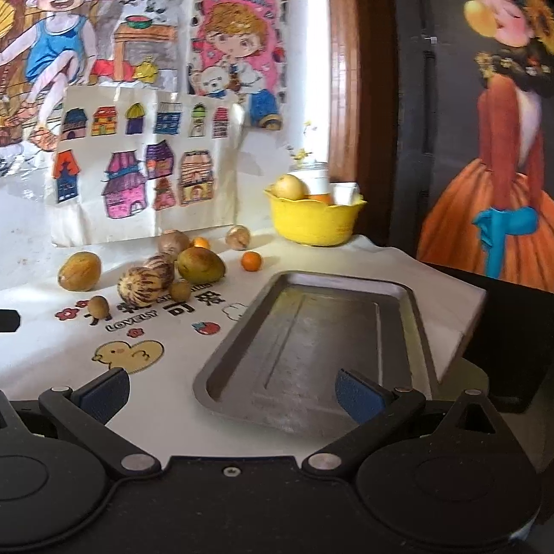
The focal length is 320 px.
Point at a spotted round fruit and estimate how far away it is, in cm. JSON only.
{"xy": [139, 287], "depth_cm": 35.8}
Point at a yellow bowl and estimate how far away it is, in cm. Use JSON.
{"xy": [307, 222], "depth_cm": 56.9}
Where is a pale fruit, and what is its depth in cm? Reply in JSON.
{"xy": [288, 187], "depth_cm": 54.1}
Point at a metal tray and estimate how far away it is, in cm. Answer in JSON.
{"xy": [272, 373], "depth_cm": 28.0}
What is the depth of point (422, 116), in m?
0.653
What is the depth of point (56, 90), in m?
0.347
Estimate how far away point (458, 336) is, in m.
0.311
